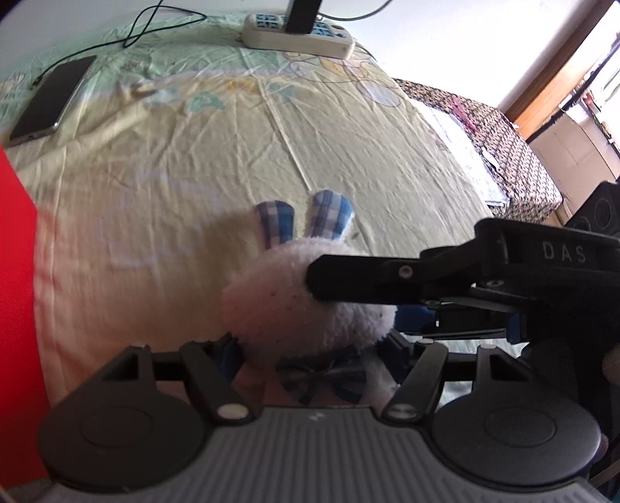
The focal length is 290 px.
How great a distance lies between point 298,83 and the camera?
299mm

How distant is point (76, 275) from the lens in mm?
141

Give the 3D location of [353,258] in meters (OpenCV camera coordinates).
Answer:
(0.013, 0.001, 0.108)

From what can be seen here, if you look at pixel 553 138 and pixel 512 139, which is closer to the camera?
pixel 512 139

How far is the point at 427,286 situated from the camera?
0.093m

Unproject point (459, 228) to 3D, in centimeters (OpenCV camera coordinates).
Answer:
(14.2, -2.9, 26.8)

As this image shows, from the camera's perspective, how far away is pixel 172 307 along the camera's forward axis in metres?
0.157

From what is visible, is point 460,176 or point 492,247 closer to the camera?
point 492,247

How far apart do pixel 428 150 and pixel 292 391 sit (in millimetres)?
307

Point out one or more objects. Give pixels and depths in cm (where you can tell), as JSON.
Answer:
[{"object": "white plush bunny", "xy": [294, 293], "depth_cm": 11.2}, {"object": "yellow-green sheet", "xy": [174, 174], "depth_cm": 19.7}, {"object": "power strip", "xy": [298, 39], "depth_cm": 31.8}, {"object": "red box", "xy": [15, 310]}, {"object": "phone", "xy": [55, 100]}]

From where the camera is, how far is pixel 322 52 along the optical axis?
1.132ft

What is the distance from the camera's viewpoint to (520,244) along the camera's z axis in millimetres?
66

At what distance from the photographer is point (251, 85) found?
27.2 centimetres

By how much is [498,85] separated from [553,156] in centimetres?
150.1

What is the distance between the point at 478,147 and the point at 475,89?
36.0cm

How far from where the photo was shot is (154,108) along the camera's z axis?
219 millimetres

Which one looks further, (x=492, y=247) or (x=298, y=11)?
(x=298, y=11)

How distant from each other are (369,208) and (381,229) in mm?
21
